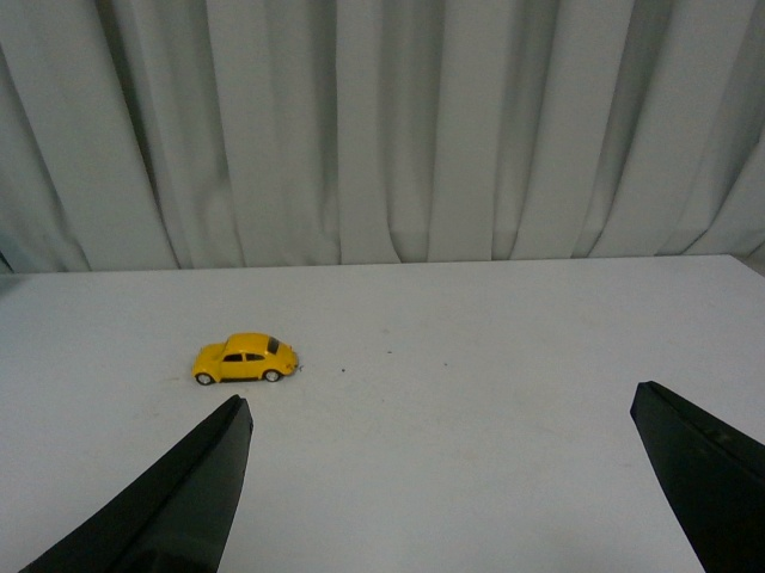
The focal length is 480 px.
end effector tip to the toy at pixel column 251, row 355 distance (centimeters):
36.9
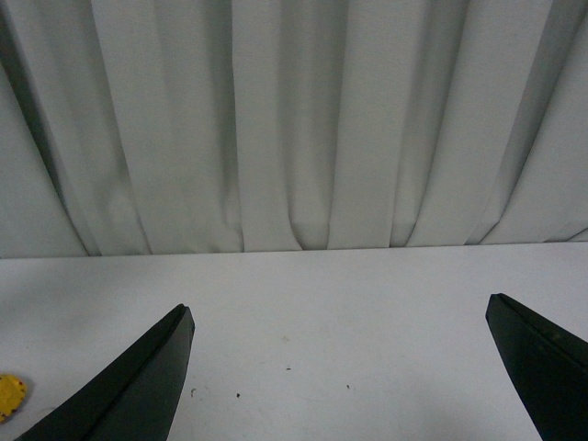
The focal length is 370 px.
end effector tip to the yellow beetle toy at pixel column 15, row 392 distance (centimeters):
40.1
